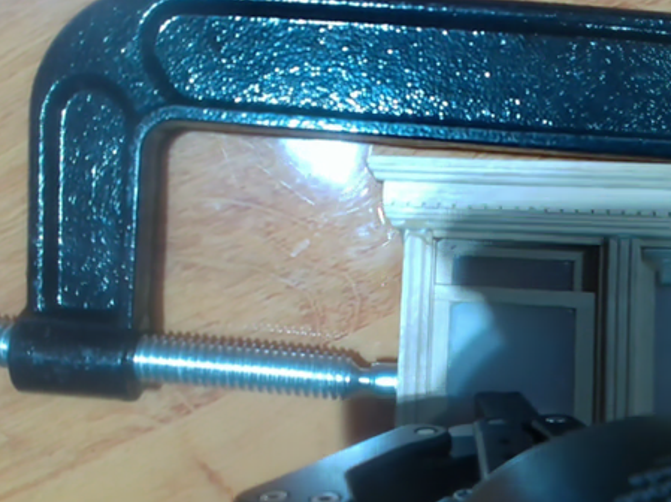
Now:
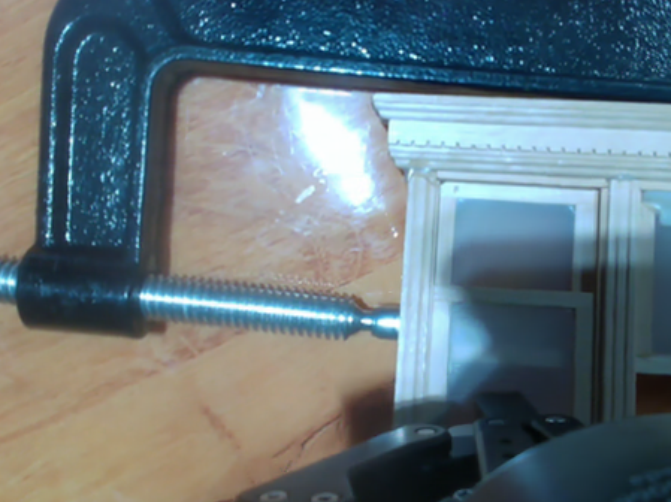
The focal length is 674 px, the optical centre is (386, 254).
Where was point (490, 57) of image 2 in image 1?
[487, 111]
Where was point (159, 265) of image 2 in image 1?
[152, 323]
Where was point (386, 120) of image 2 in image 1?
[380, 181]
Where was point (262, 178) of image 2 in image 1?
[256, 232]
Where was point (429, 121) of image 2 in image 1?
[425, 181]
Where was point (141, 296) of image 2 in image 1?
[135, 359]
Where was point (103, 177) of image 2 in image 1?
[94, 237]
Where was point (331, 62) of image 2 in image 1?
[324, 119]
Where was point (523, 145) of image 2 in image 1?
[521, 206]
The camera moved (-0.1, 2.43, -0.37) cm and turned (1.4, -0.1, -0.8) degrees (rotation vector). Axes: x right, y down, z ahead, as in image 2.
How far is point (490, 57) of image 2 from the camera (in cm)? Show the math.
In image 1: (487, 111)
Lens distortion: small
Corrected for the turn = (487, 111) rotated by (-1.4, 0.1, 0.8) degrees = (490, 130)
Disparity in y = 130 - 57 = 73 px
Pixels from centre = 130 - 254 = -124 px
Depth = (focal length × move down - pixels from centre × move ahead) / disparity = (674 × 2.43 - (-124) × (-0.37)) / 73 = (1637.82 - 45.88) / 73 = 1591.94 / 73 = 21.8 cm
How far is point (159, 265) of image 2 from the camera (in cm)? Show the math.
In image 1: (152, 323)
Lens distortion: small
Corrected for the turn = (152, 323) rotated by (-1.4, 0.1, 0.8) degrees = (152, 336)
Disparity in y = 336 - 265 = 71 px
Pixels from centre = 336 - 254 = 82 px
Depth = (focal length × move down - pixels from centre × move ahead) / disparity = (674 × 2.43 - 82 × (-0.37)) / 71 = (1637.82 - (-30.34)) / 71 = 1668.16 / 71 = 23.5 cm
